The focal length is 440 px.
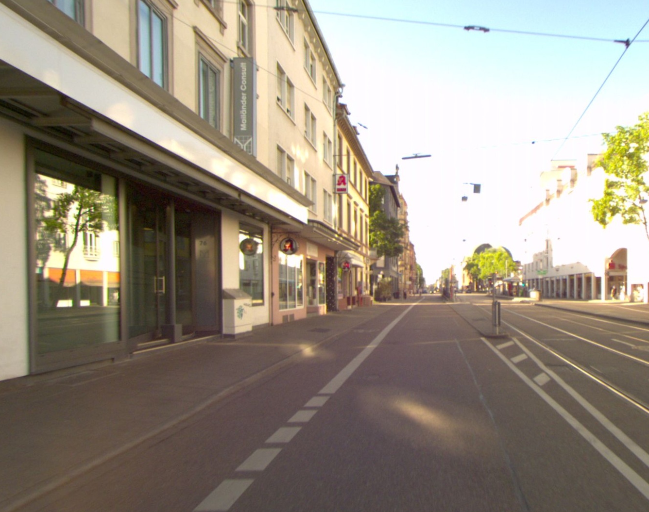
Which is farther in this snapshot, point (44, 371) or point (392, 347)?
point (392, 347)

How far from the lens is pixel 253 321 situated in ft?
47.9

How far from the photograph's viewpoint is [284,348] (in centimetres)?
1187

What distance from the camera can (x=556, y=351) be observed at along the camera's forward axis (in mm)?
10177

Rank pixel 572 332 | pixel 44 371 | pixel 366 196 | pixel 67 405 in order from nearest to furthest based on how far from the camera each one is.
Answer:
pixel 67 405 → pixel 44 371 → pixel 572 332 → pixel 366 196

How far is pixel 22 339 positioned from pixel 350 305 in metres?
24.3

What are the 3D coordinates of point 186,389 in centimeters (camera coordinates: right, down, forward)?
(-210, 217, 758)

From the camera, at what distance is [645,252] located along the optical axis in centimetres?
3627

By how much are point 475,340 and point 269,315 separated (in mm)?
7089

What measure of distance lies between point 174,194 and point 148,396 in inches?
194

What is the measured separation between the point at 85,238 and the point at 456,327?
44.0 feet

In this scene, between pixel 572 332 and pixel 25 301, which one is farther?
pixel 572 332

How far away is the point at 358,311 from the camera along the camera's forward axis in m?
27.0

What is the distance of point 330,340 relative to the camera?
13.6 meters

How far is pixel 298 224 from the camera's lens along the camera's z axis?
15632 mm

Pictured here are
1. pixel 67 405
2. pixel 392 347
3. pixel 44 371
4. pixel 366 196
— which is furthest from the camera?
pixel 366 196

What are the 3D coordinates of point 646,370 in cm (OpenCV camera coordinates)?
(636, 222, 744)

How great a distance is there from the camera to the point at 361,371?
8863 mm

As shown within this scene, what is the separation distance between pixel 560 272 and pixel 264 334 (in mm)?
61437

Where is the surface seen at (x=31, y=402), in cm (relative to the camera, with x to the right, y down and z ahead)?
(-376, 199, 670)

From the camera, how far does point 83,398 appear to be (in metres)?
6.89

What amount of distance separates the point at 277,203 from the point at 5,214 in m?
6.69

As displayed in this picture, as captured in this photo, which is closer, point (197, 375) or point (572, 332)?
point (197, 375)
